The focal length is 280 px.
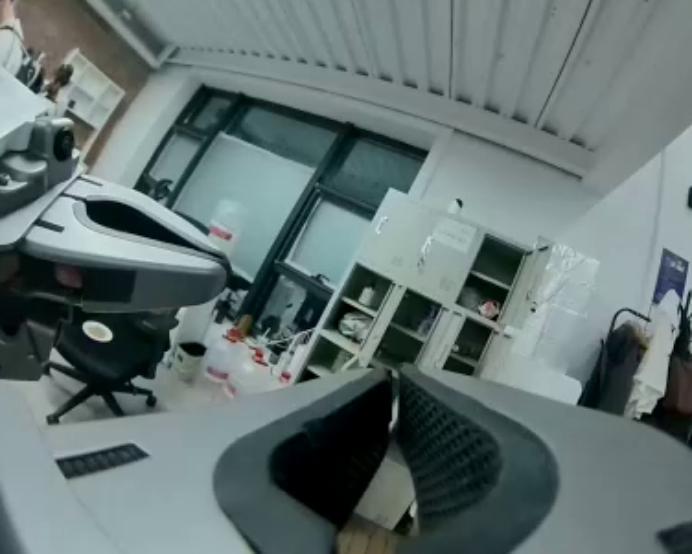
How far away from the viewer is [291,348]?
7.454 ft

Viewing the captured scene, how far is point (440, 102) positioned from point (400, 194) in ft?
3.685

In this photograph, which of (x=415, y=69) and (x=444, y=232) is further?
(x=415, y=69)

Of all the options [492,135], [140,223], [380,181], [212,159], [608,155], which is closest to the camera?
[140,223]

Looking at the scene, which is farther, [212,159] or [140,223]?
[212,159]

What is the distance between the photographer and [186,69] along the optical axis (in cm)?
336.4

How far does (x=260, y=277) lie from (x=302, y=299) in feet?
1.479

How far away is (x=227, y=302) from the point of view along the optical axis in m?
2.687

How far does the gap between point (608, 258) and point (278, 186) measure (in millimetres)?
3072

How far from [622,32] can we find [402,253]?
1767 millimetres

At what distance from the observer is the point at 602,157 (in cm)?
131.9

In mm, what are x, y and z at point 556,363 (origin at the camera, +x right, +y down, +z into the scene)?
(1137, 530, 1290)

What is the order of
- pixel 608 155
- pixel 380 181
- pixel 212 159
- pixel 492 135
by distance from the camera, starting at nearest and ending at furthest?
pixel 608 155 → pixel 492 135 → pixel 380 181 → pixel 212 159

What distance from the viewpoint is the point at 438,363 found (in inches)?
48.18

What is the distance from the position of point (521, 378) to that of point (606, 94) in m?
1.814

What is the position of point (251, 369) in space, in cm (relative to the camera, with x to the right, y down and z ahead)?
(-68.5, 66.8, 202.0)

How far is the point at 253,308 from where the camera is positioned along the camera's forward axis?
2738 mm

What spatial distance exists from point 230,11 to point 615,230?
4.117 metres

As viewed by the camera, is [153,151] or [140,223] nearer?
[140,223]

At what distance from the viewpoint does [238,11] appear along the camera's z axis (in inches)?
79.36

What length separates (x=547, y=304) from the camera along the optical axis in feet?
4.379

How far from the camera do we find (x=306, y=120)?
2.881 metres

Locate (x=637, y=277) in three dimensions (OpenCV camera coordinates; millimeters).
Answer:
(2139, 102, 1431)
